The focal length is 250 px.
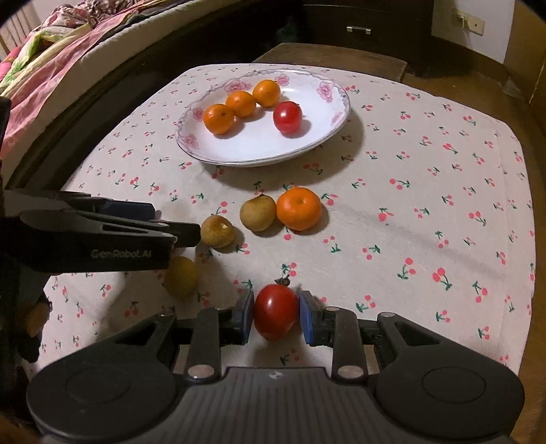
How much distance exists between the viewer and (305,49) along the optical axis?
1.365 ft

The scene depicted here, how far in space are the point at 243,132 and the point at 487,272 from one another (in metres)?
0.277

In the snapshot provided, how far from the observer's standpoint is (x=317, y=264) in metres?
0.185

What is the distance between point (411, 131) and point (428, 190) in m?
0.085

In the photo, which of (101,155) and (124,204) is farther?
(101,155)

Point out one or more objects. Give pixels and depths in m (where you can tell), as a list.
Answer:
- wooden stool (327, 57): 0.382 m
- pink blanket (44, 57)
- yellow fruit (180, 275): 0.177 m
- dark dresser (358, 20)

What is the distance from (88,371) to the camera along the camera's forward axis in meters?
0.046

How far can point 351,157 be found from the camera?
23.1cm

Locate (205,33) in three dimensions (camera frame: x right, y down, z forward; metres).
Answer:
(-0.178, -0.518, 0.473)

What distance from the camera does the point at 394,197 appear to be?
0.658 ft

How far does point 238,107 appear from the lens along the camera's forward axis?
0.848ft

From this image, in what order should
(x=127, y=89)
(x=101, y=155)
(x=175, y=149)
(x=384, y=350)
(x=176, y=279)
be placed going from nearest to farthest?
(x=384, y=350)
(x=176, y=279)
(x=175, y=149)
(x=101, y=155)
(x=127, y=89)

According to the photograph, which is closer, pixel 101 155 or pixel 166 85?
pixel 101 155

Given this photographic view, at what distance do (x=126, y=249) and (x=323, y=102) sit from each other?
253 millimetres

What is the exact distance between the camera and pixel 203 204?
9.05 inches

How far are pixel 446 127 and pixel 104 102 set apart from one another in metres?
0.538

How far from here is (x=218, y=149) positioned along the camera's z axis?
10.01 inches

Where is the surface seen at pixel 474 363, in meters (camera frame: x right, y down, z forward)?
(0.056, 0.036, 0.049)
